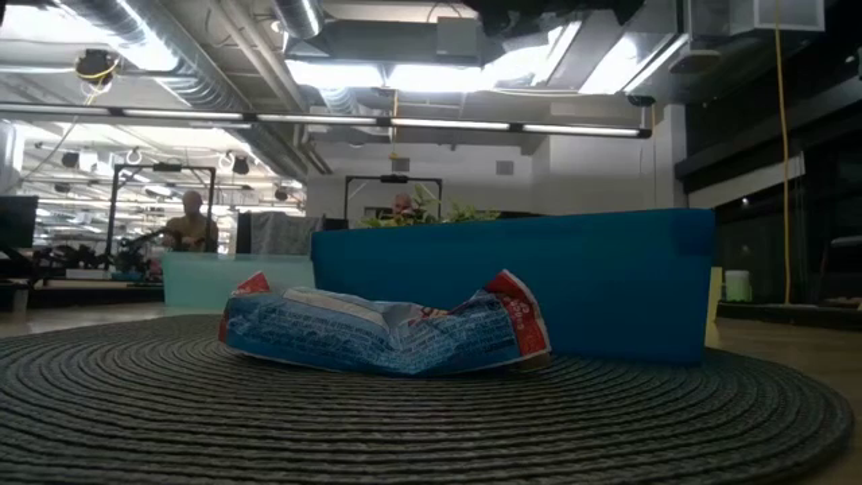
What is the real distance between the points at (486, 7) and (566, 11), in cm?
9.6
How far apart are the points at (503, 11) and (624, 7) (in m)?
0.142
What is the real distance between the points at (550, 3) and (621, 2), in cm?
10.2
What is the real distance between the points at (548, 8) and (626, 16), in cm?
9.7
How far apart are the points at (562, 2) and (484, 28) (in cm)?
10.8
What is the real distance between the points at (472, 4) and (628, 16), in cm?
18.1
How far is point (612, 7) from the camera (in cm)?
50.2
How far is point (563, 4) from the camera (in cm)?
47.0
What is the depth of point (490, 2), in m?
0.467
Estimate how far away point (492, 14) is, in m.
0.476
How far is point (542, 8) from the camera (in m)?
0.468
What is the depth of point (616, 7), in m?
0.504
